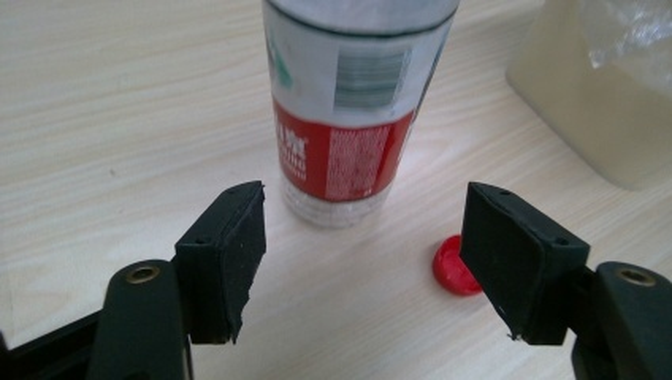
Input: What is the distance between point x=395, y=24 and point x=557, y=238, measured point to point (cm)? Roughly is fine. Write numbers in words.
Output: Seven centimetres.
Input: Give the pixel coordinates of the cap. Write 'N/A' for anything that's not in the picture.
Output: x=452, y=268
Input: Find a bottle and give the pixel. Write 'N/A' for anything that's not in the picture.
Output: x=349, y=119
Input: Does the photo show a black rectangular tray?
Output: No.
